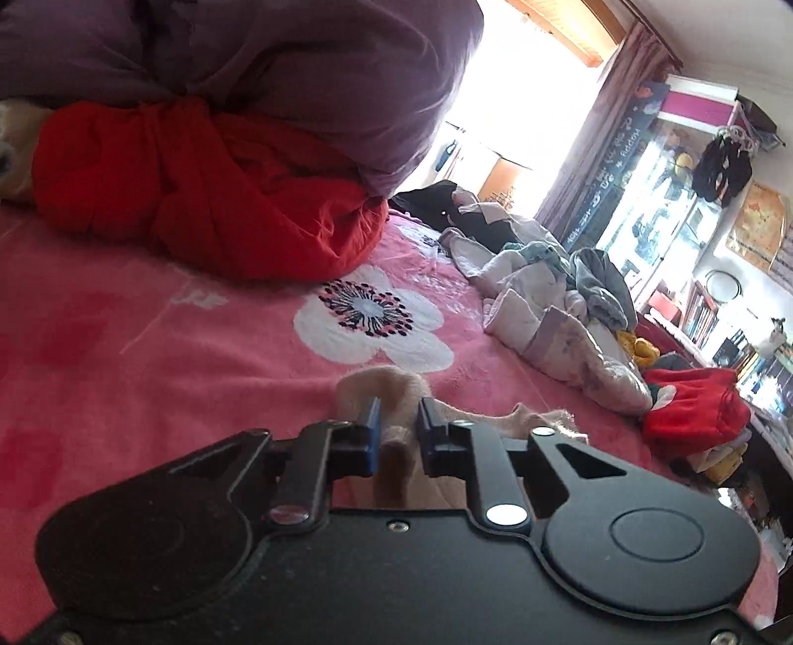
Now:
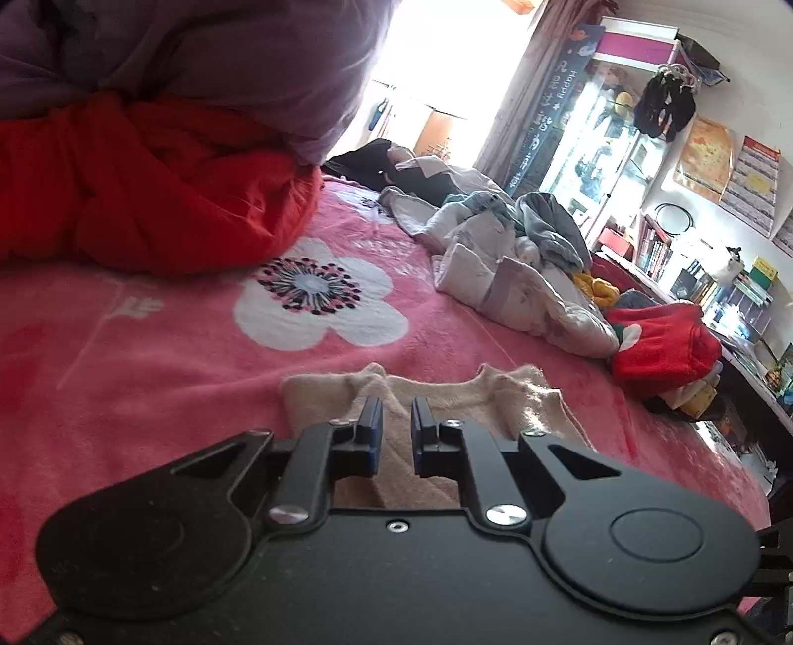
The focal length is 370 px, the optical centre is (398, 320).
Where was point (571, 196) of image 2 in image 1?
[626, 257]
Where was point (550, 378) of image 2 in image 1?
[581, 425]
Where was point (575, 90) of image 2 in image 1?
[638, 149]
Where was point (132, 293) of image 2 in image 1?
[200, 286]
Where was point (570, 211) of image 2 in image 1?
[623, 271]
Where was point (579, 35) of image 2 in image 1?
[645, 93]
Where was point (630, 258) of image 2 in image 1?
[676, 323]
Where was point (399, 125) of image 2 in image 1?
[465, 169]
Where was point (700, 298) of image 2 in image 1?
[740, 369]
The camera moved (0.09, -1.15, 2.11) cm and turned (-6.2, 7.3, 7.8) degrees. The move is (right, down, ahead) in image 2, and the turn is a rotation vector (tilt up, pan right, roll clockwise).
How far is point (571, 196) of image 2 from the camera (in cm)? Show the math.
Match in image 1: (626, 257)
Lens distortion: too large to triangulate
Estimated depth ≈ 185.5 cm
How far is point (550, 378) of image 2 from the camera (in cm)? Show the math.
Match in image 1: (581, 425)
Lens distortion: too large to triangulate
Estimated depth ≈ 40.6 cm
